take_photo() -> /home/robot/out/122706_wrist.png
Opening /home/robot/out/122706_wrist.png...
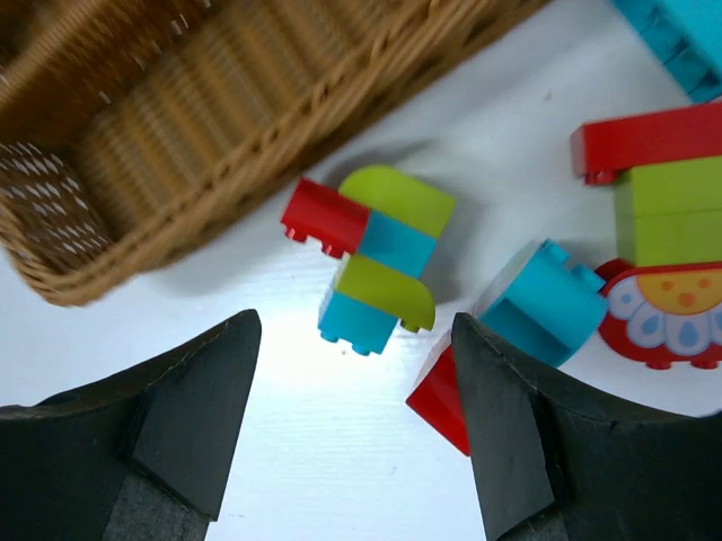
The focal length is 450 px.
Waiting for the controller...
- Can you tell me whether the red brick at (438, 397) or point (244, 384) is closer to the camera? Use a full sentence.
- The red brick at (438, 397) and point (244, 384) differ in depth, and the closer of them is point (244, 384).
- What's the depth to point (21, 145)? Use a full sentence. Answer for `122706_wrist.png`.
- The range from the camera to point (21, 145) is 0.238 m.
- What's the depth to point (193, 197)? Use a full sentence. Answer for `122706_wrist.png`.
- In camera coordinates, point (193, 197) has a depth of 0.189 m.
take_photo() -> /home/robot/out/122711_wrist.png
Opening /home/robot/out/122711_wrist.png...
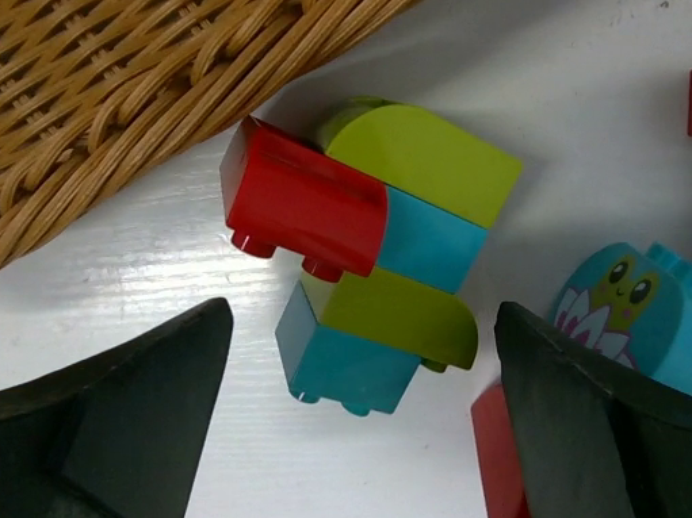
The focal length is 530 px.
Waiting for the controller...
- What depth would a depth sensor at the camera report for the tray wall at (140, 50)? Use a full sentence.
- Looking through the camera, the tray wall at (140, 50) is about 0.158 m away.
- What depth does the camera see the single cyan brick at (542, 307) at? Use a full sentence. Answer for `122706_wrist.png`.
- Relative to the camera, the single cyan brick at (542, 307) sits at a depth of 0.157 m.
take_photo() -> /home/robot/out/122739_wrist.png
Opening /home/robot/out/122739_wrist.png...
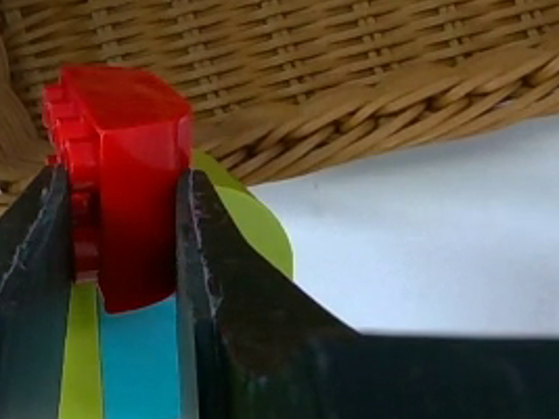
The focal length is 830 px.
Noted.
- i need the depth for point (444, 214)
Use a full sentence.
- From the lens, point (444, 214) is about 0.304 m away.
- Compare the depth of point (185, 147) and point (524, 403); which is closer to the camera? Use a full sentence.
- Of point (185, 147) and point (524, 403), nearest the camera position is point (524, 403).
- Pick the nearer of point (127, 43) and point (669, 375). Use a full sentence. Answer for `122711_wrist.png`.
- Of point (127, 43) and point (669, 375), the camera is closer to point (669, 375).
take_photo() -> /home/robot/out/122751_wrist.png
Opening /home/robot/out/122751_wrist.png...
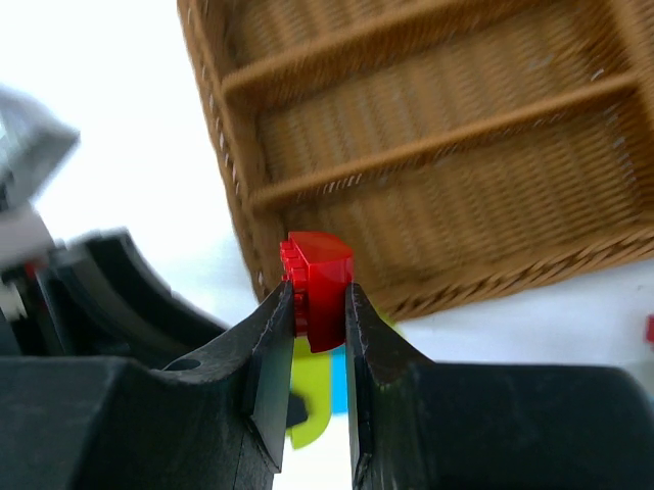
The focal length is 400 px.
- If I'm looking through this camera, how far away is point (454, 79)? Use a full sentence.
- Seen from the camera, point (454, 79) lies at a depth of 0.304 m.
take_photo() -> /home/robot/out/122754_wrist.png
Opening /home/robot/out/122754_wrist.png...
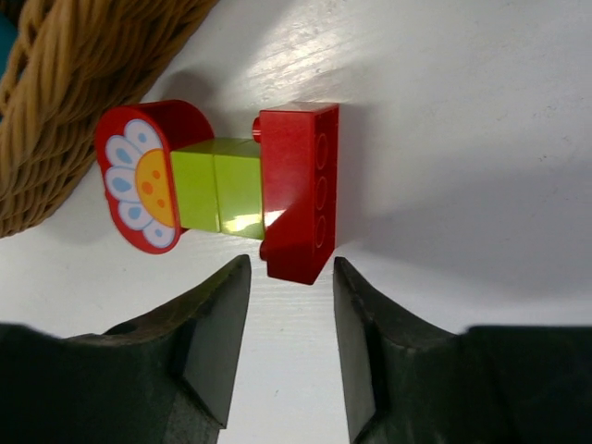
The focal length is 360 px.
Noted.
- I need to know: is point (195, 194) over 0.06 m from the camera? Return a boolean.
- True
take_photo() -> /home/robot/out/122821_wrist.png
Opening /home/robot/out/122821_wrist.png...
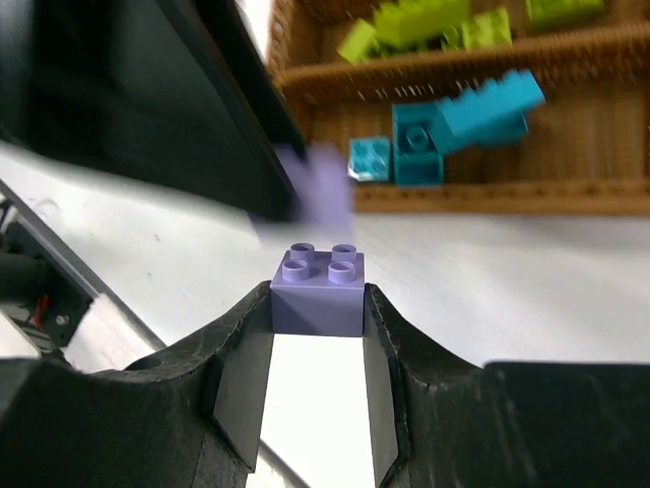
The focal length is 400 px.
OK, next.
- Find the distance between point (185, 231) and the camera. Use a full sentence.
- The camera sees point (185, 231) at a depth of 0.421 m.
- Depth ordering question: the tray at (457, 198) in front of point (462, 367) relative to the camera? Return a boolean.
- False
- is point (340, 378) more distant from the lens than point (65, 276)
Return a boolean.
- False
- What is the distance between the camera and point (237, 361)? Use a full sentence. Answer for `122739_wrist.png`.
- The camera is separated from point (237, 361) by 0.068 m.
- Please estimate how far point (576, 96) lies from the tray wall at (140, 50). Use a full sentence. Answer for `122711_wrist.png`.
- Measured in 3D, the distance from point (576, 96) to the tray wall at (140, 50) is 0.129 m.
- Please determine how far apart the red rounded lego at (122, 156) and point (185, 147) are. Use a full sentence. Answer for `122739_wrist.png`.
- The red rounded lego at (122, 156) and point (185, 147) sit about 0.012 m from each other.
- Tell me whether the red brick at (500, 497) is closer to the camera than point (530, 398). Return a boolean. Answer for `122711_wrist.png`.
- False
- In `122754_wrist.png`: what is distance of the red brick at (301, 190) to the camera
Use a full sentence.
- Relative to the camera, the red brick at (301, 190) sits at a depth of 0.122 m.
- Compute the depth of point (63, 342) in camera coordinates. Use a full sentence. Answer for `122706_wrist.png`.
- Relative to the camera, point (63, 342) sits at a depth of 0.305 m.
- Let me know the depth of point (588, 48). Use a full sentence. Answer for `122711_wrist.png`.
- Looking through the camera, point (588, 48) is about 0.147 m away.
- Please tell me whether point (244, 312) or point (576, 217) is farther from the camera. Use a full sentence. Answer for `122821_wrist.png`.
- Comparing point (576, 217) and point (244, 312), the more distant object is point (576, 217).
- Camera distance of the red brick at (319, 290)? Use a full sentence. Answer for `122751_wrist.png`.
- The picture puts the red brick at (319, 290) at a depth of 0.137 m.
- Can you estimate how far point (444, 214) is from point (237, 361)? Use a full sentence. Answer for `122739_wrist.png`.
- Going straight from point (237, 361) to point (444, 214) covers 0.244 m.
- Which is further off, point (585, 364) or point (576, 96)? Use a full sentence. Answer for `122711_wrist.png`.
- Comparing point (576, 96) and point (585, 364), the more distant object is point (576, 96).
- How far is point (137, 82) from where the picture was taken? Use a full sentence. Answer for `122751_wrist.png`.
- The scene depth at point (137, 82) is 0.368 m.
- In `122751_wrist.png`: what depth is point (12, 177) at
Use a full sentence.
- The range from the camera to point (12, 177) is 0.149 m.
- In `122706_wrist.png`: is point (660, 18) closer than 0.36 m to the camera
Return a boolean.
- True
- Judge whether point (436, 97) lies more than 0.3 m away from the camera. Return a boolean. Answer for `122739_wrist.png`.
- False
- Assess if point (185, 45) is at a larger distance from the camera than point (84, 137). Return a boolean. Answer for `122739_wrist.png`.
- True
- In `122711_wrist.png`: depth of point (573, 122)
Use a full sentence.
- Looking through the camera, point (573, 122) is about 0.154 m away.
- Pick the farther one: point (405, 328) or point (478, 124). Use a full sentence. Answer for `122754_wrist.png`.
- Between point (405, 328) and point (478, 124), the greater distance from the camera belongs to point (478, 124).
